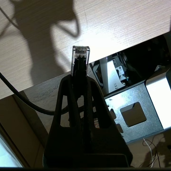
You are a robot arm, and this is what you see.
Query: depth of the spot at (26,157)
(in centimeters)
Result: It's 110.0 cm away.
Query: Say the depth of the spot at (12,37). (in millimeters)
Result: Around 399 mm.
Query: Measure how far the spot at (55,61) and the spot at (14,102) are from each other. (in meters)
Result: 0.976 m
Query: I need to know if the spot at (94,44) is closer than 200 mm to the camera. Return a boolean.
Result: False
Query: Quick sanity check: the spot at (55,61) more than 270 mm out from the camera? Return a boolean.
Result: True
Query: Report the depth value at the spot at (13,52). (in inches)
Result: Depth: 16.2 in.
